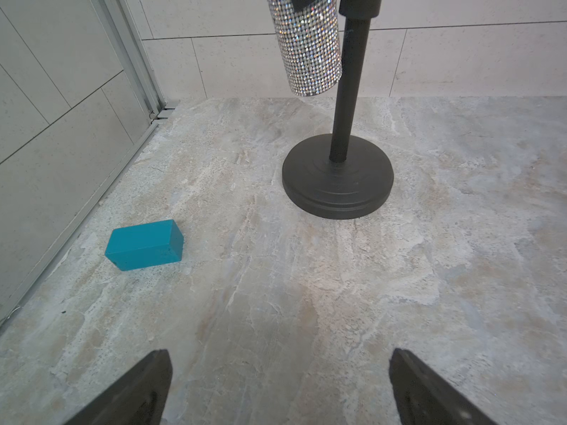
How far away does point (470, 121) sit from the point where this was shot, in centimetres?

About 28.9 cm

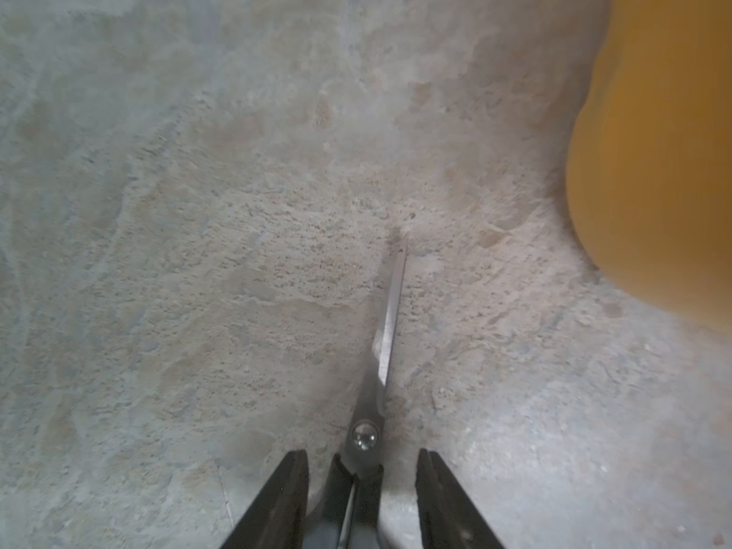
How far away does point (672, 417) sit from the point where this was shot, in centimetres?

About 9.8 cm

